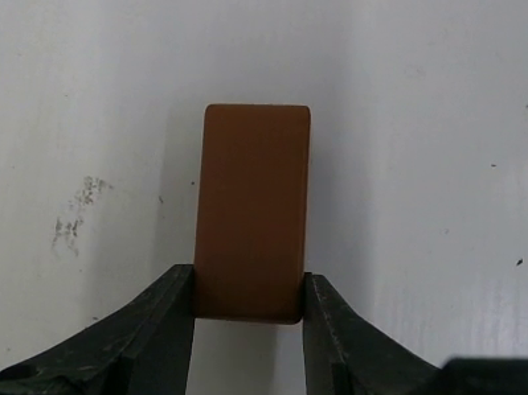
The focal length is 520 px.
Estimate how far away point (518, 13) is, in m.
0.181
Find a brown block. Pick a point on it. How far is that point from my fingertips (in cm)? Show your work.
Where the fingertips would meet: pixel (247, 284), depth ≈ 14.9 cm
Brown block: pixel (256, 156), depth ≈ 14.1 cm
Forward = object depth - fingertip depth = 14.1 - 14.9 = -0.8 cm
Right of the fingertips ≈ 0.3 cm
Down from the fingertips ≈ -3.6 cm
Straight-line distance = √(forward² + right² + down²) = √((-0.8)² + 0.3² + (-3.6)²) = 3.7 cm
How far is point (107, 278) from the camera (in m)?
0.167
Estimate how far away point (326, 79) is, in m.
0.176
